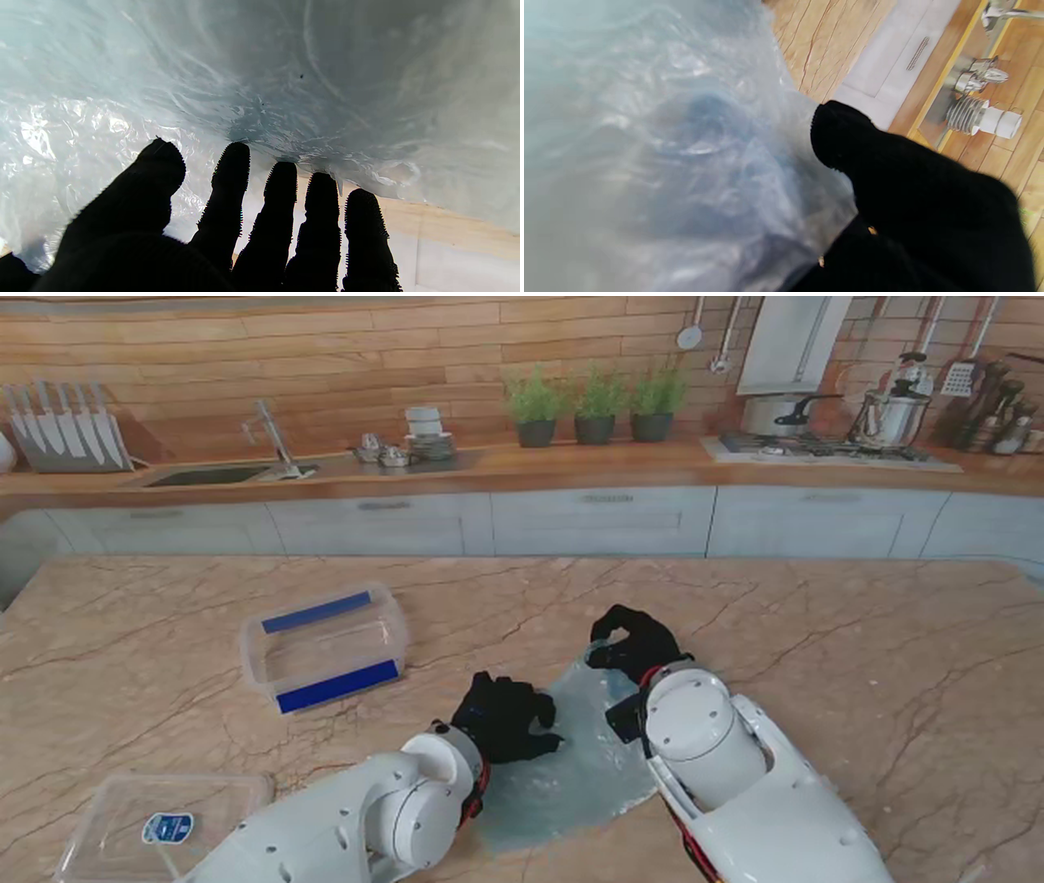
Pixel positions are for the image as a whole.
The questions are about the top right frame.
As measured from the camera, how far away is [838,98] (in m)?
0.450

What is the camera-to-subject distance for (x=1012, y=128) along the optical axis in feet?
1.160

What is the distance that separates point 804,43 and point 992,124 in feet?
1.175

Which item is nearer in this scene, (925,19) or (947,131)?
(947,131)

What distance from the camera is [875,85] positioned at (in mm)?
441

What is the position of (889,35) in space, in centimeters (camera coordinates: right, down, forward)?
(22.1, -23.0, 45.9)

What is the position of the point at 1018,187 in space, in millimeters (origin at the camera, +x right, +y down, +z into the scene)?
(348, 61, 322)

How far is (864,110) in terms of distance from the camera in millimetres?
432

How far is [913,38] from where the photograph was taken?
44.8cm

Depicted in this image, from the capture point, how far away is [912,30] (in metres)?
0.453

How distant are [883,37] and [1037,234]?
0.408m

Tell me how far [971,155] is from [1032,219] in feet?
0.372

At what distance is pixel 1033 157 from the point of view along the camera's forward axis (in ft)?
1.081

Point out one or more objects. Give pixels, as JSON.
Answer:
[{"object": "glove", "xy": [914, 191]}]

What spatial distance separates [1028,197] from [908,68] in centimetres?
28.0

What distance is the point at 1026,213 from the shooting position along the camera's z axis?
30.6 centimetres

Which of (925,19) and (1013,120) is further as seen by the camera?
(925,19)
